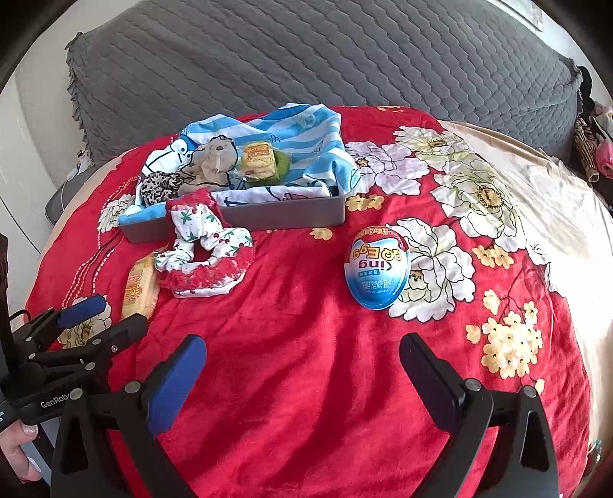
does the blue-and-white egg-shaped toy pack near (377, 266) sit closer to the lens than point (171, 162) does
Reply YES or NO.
YES.
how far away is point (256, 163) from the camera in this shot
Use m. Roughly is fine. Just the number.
0.24
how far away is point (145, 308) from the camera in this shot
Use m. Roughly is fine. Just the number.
0.19
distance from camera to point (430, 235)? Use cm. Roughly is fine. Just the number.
21
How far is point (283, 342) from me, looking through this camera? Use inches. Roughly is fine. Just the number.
7
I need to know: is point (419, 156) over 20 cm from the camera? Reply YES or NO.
YES.
